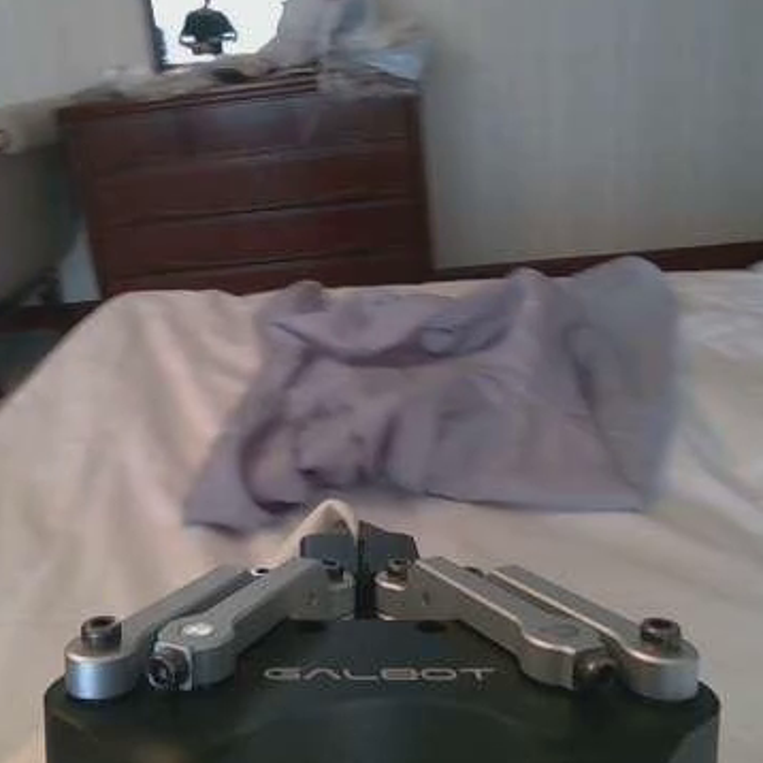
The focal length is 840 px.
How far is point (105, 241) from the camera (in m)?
2.804
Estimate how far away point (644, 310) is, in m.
1.044
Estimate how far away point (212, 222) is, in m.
2.747
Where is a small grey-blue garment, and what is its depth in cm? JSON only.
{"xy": [521, 391], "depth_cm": 75.7}
